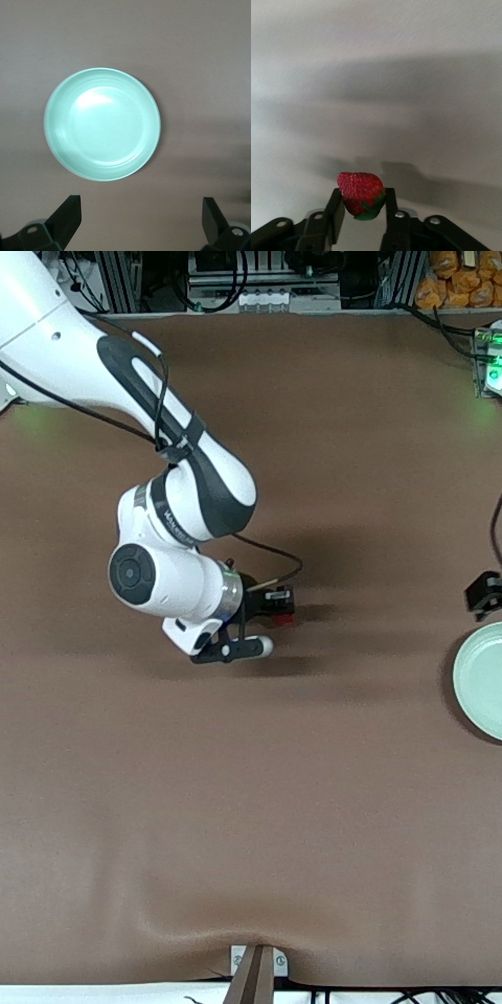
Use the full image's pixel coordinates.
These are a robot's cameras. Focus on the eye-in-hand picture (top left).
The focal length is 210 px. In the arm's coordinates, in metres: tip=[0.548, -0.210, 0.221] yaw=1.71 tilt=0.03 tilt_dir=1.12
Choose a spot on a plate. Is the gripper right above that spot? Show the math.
Plate: at (101, 123)
Going straight down, the gripper lands at: (146, 152)
Gap right in the picture ~ -0.080 m
Gap up in the picture ~ 0.054 m
Picture right, in the arm's axes = (cos(yaw), sin(yaw)) = (cos(1.71), sin(1.71)) = (-0.139, 0.990)
Picture up, in the arm's axes = (-sin(yaw), cos(yaw)) = (-0.990, -0.139)
Move = gap right * picture right + gap up * picture up = -0.080 * (-0.139, 0.990) + 0.054 * (-0.990, -0.139) = (-0.042, -0.087) m
Target = tip + move = (0.548, -0.210) + (-0.042, -0.087) = (0.506, -0.297) m
Distance to move = sqrt((-0.042)**2 + (-0.087)**2) = 0.097 m
Lined up (within 0.02 m)? 0.097 >= 0.02, so no
